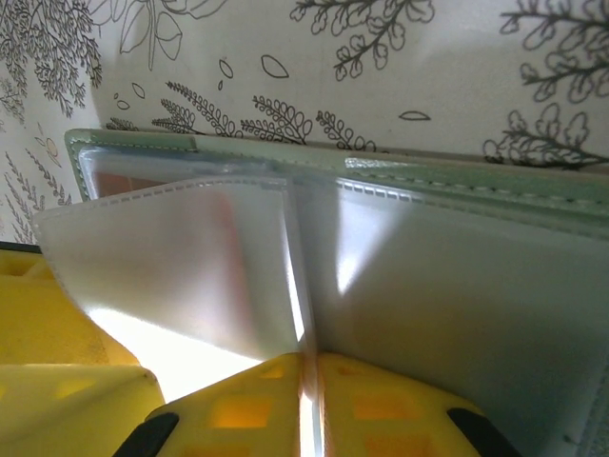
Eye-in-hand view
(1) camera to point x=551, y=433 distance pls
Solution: Around 6.3 centimetres
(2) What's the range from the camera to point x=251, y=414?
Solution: Around 6.5 centimetres
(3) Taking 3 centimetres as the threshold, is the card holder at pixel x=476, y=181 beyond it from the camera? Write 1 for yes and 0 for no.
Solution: 1
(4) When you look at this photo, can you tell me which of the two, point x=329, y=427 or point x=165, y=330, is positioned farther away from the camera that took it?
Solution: Point x=165, y=330
